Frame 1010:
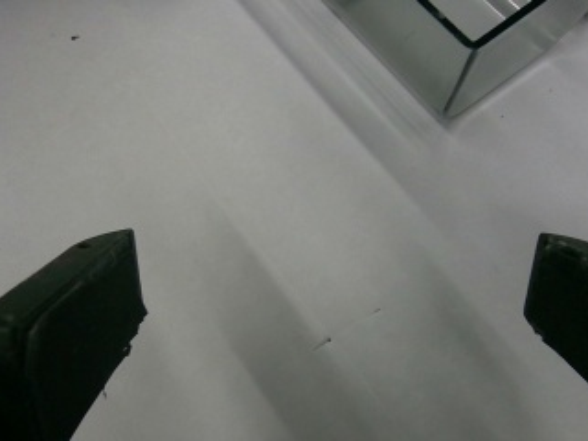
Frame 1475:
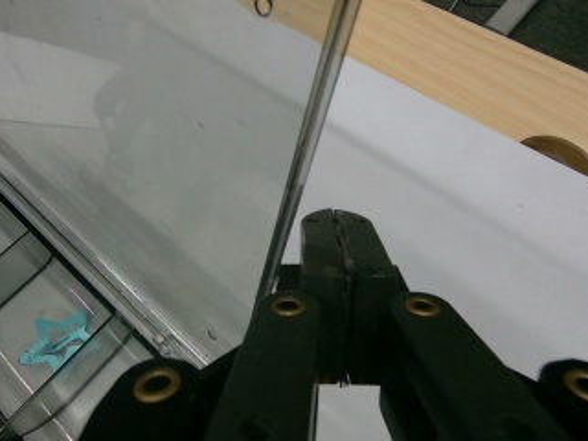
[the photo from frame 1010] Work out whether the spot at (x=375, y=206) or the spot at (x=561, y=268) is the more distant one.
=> spot at (x=375, y=206)
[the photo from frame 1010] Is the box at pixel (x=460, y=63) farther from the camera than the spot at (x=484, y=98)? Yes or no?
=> no
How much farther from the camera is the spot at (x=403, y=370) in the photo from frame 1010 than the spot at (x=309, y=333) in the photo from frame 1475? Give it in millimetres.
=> 55
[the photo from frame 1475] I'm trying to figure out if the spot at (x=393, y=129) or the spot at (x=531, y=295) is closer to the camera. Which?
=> spot at (x=531, y=295)
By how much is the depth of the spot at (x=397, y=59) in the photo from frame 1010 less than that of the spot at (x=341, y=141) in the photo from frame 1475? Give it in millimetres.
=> 88
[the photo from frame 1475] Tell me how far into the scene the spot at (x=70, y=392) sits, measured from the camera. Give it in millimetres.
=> 162
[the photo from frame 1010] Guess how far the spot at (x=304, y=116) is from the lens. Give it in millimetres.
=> 141
